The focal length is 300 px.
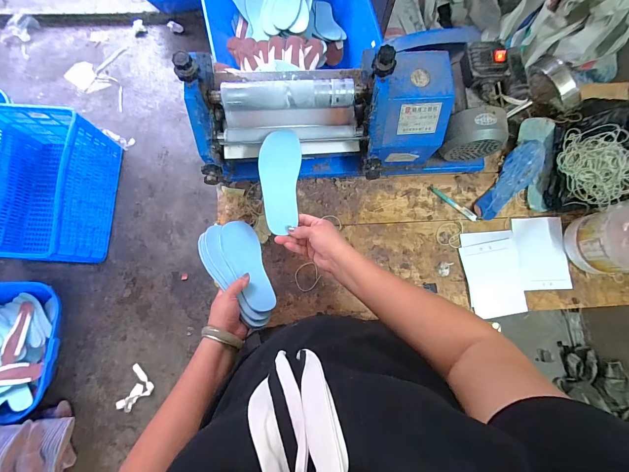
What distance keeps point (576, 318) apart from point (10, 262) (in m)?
2.593

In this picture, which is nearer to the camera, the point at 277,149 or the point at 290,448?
the point at 290,448

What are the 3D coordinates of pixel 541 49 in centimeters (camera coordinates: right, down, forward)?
(75.4, -62.0, 98.8)

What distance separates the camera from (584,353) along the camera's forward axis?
4.249 ft

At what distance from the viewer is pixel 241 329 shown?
49.3 cm

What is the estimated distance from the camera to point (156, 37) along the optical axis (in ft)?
5.171

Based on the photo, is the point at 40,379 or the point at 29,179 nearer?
the point at 40,379

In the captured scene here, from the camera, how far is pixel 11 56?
1.509m

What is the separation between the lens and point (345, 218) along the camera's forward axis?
2.422 feet

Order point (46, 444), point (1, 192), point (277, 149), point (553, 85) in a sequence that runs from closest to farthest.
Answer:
point (277, 149) < point (553, 85) < point (46, 444) < point (1, 192)

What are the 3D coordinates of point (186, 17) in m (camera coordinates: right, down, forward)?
(-0.654, -1.118, 1.518)

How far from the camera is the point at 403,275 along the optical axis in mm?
722

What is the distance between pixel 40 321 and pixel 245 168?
46.29 inches

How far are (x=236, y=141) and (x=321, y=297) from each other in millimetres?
400

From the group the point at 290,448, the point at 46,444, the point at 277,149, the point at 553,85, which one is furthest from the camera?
the point at 46,444

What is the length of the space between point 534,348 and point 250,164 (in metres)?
1.517

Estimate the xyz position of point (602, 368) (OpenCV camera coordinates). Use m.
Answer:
(1.207, 0.556, 1.250)

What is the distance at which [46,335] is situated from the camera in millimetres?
1195

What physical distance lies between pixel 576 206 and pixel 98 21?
7.400 ft

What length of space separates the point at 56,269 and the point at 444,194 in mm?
1679

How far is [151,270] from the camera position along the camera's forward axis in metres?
1.369

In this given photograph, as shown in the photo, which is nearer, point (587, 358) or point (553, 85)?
point (553, 85)

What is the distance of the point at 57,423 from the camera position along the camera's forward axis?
1114 millimetres
